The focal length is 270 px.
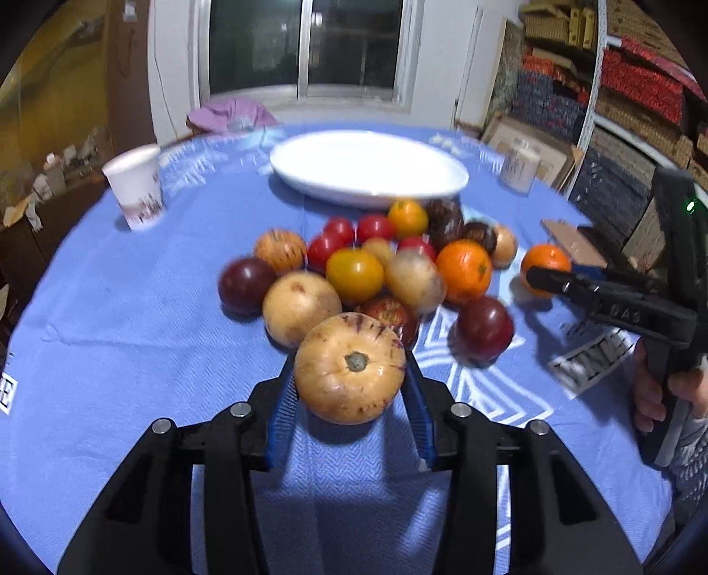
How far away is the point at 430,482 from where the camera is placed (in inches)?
4.10

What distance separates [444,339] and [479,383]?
0.127 ft

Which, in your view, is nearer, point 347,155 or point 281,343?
point 281,343

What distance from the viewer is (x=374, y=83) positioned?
1192 millimetres

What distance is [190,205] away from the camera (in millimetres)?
275

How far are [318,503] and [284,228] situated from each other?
8.70 inches

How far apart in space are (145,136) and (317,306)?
140.9 centimetres

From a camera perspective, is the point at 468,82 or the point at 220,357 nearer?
the point at 220,357

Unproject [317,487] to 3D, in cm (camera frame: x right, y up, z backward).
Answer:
(-1.5, -9.0, -10.1)

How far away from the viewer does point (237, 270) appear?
0.507 feet

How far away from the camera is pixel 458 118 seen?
1271 mm

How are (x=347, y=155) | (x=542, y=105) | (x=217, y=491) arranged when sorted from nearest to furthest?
(x=217, y=491)
(x=347, y=155)
(x=542, y=105)

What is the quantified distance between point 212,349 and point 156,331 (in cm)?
5.0

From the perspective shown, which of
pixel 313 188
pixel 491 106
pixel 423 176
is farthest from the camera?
pixel 491 106

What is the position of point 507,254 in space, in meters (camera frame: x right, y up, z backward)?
(0.141, 0.034, -0.213)

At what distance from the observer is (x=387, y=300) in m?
0.164

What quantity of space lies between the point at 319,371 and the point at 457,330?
96 mm

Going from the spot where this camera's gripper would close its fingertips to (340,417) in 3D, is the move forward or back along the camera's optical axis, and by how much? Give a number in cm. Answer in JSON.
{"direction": "back", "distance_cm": 3.9}

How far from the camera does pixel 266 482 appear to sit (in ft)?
0.333

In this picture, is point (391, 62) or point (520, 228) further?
point (391, 62)

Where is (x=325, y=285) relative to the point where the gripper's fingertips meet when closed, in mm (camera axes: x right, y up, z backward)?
(-13, 38, -22)

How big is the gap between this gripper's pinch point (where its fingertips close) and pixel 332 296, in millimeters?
40

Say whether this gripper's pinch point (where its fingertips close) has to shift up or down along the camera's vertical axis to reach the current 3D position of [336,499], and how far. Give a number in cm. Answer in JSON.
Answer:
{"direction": "down", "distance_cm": 6.0}

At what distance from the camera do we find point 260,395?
0.084m

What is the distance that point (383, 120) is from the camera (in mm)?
1263

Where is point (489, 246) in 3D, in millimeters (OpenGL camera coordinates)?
(115, 37, -201)

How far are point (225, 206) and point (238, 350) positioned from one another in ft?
0.627
